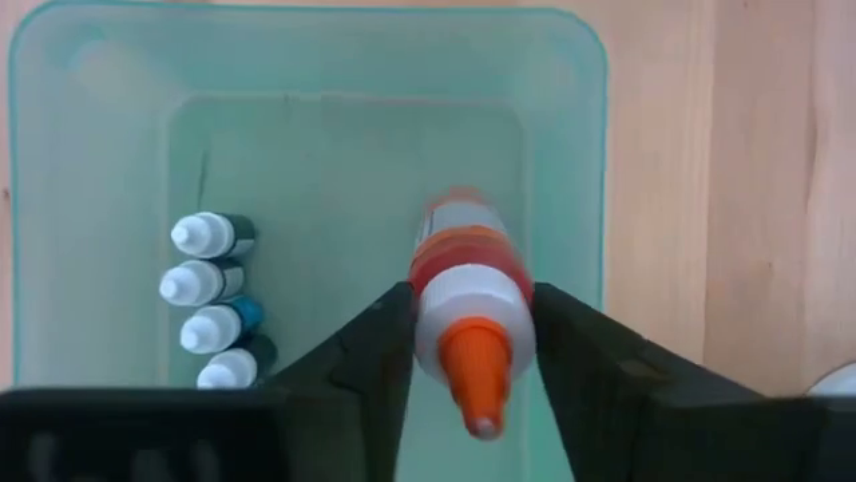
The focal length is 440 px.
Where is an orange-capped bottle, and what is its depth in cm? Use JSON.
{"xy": [471, 281], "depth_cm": 10.0}
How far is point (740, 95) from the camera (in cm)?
21.2
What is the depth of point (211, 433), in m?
0.04
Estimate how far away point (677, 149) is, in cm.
21.0
